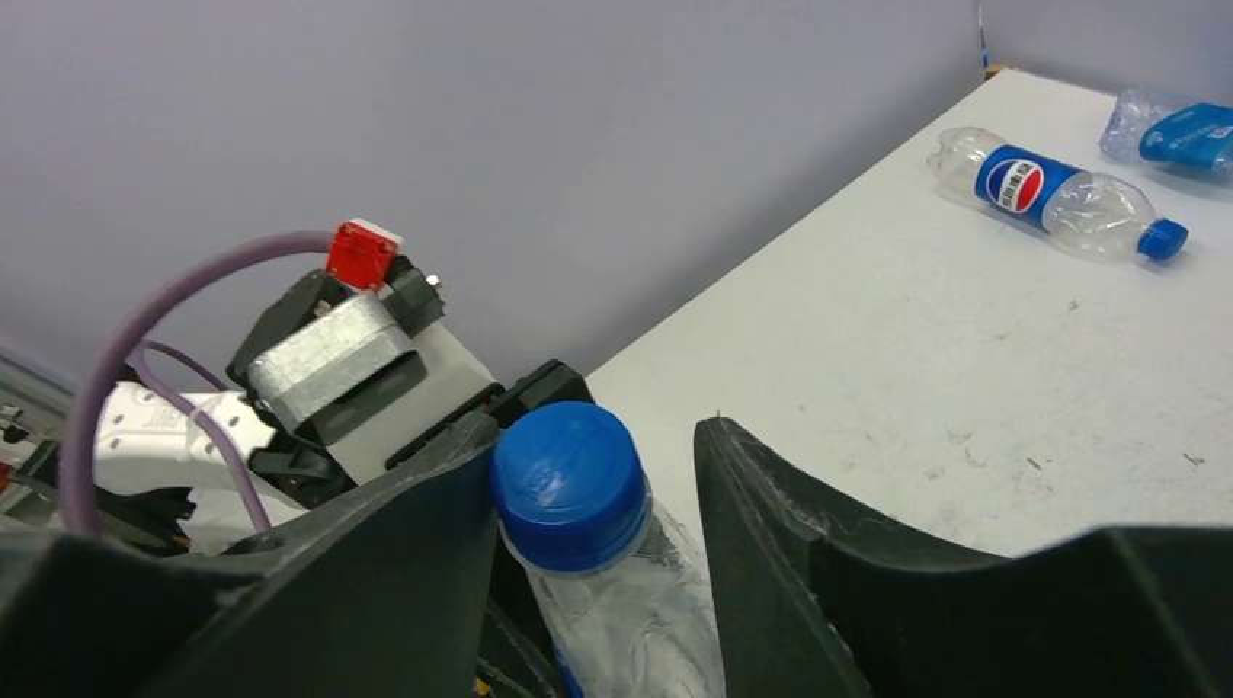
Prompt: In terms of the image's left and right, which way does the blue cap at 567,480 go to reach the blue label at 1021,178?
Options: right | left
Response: right

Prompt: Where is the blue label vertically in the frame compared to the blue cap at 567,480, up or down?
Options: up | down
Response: up

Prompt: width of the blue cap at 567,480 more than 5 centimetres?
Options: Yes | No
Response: No

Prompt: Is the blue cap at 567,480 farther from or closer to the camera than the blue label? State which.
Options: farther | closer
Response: closer

